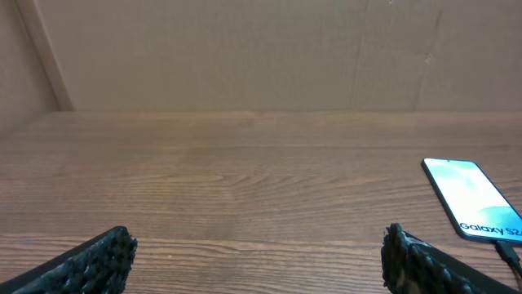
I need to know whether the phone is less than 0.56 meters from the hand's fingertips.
yes
